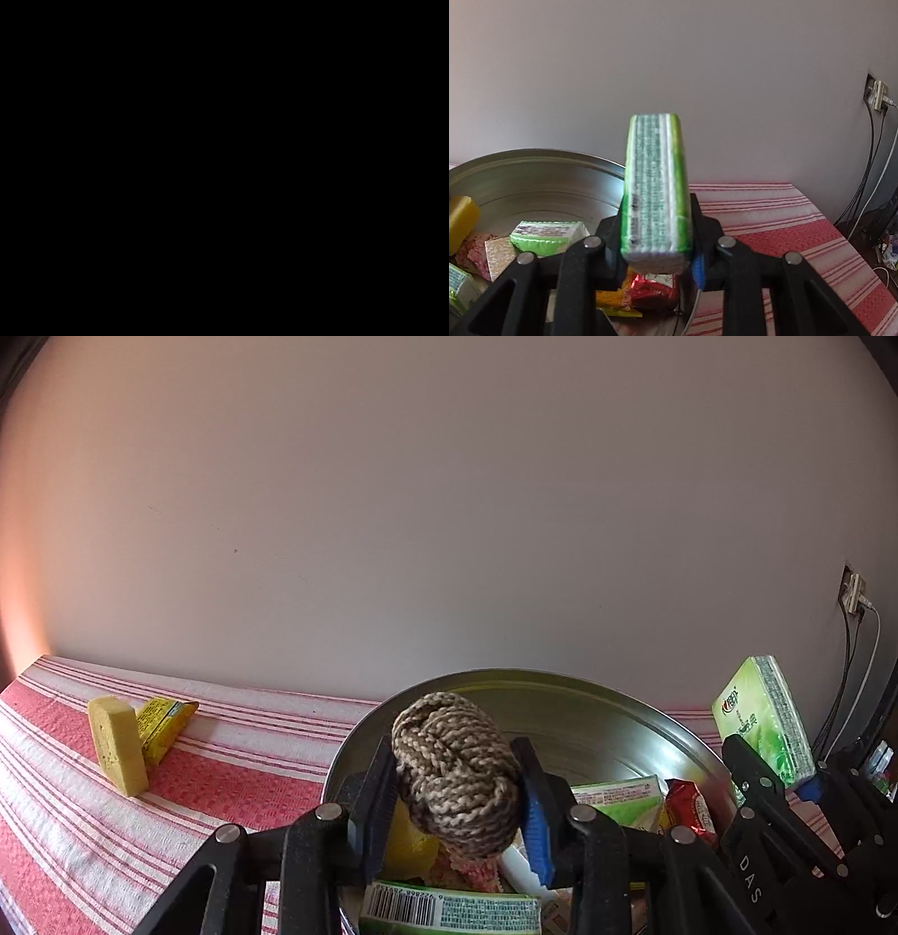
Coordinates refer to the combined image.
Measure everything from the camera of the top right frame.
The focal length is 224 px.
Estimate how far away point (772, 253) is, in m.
0.221
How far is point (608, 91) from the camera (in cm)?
27.5
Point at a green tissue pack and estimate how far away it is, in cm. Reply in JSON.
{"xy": [655, 186], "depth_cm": 8.7}
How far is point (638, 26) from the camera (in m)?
0.246
